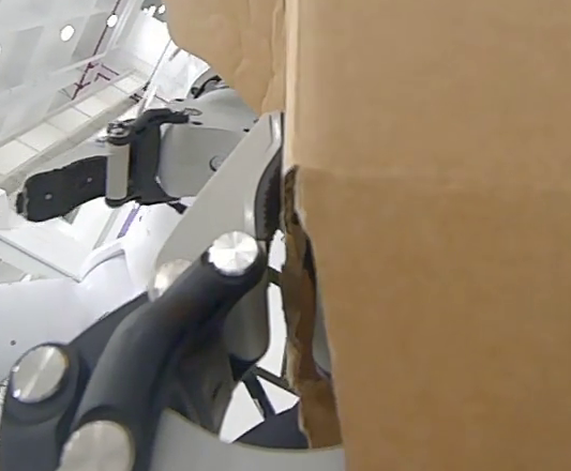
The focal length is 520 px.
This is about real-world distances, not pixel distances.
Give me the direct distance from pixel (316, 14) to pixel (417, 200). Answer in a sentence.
The segment joining pixel (316, 14) and pixel (417, 200) has a length of 45 millimetres.

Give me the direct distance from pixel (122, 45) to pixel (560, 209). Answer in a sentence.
The segment joining pixel (122, 45) and pixel (560, 209) has a length of 7518 millimetres.

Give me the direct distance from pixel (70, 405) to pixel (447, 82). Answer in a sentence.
The segment joining pixel (70, 405) and pixel (447, 82) has a length of 72 millimetres.

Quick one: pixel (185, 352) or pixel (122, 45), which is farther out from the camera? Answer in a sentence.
From the camera's viewpoint, the farther of pixel (122, 45) and pixel (185, 352) is pixel (122, 45).

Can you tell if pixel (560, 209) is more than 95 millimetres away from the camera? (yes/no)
No

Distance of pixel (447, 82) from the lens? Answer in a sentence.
In this image, the depth of pixel (447, 82) is roughly 81 millimetres.

